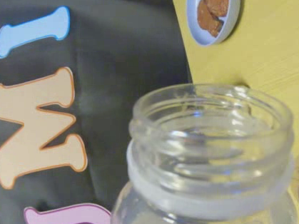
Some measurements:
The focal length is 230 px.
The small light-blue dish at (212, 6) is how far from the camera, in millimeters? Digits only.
396

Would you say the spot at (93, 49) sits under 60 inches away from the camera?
yes

